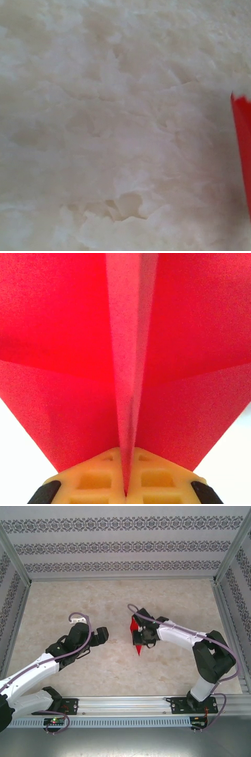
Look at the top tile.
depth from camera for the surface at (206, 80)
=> It's about 38.3 centimetres away.
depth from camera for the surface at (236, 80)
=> It's about 41.4 centimetres away.
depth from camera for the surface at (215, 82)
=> It's about 38.9 centimetres away.
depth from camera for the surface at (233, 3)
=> It's about 49.9 centimetres away.
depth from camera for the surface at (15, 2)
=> It's about 29.8 centimetres away.
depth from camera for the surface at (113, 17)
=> It's about 35.3 centimetres away.
